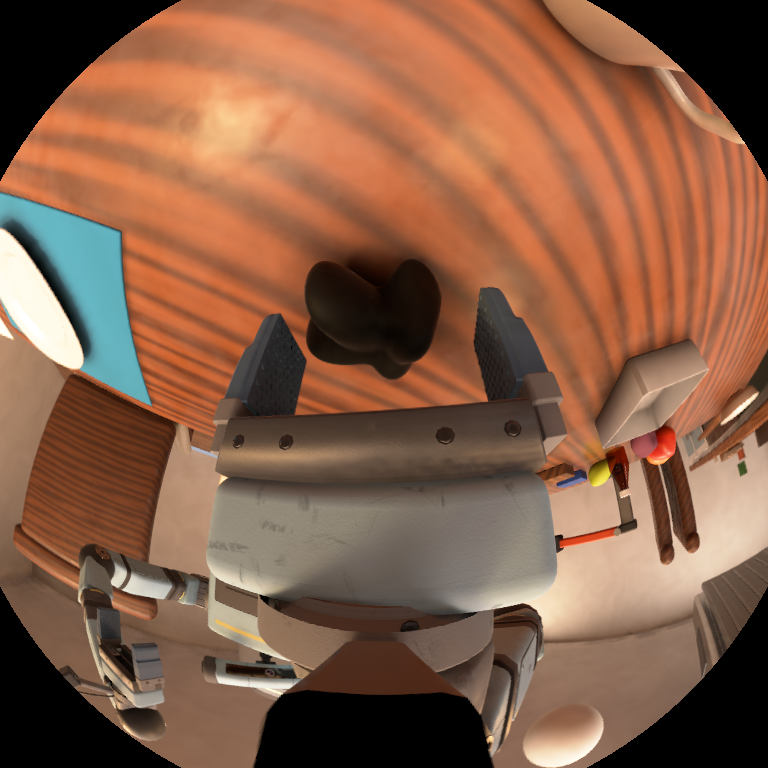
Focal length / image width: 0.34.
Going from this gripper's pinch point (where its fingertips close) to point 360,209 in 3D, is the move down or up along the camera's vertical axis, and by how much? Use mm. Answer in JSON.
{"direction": "up", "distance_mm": 65}

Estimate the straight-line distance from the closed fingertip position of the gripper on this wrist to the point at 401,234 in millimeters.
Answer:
57

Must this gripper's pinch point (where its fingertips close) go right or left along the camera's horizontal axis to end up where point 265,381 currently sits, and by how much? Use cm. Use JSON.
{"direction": "left", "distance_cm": 4.9}

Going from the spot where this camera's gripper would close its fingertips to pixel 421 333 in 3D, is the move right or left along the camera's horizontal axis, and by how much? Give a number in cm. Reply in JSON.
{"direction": "right", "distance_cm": 1.9}

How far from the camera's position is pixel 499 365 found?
0.306 ft

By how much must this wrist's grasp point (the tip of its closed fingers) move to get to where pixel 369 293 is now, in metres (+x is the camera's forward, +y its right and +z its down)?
(-0.002, -0.006, -0.017)

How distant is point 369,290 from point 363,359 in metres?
0.043

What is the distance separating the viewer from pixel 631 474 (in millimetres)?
2324

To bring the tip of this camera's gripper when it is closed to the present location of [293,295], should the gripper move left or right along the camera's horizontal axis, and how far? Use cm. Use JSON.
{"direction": "left", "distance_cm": 6.1}

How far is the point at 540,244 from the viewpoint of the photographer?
126 millimetres

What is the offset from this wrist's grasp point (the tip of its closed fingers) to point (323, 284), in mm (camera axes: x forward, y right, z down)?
(-22, -25, -15)

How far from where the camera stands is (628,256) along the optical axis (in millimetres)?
115

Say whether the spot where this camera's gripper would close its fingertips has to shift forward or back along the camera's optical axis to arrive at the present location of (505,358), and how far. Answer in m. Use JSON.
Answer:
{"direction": "back", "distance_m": 0.043}

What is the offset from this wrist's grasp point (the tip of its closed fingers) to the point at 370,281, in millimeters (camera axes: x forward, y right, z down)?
(31, -7, -37)

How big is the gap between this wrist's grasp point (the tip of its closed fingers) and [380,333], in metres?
0.004

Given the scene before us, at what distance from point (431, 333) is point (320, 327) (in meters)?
0.053

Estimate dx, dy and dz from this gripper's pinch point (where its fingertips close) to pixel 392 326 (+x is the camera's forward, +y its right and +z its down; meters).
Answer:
(-0.001, 0.005, 0.000)

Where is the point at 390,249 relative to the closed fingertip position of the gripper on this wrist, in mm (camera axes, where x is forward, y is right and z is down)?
(11, 5, -50)

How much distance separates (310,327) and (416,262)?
0.249 ft

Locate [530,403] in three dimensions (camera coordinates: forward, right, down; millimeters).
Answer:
(63, 40, 5)
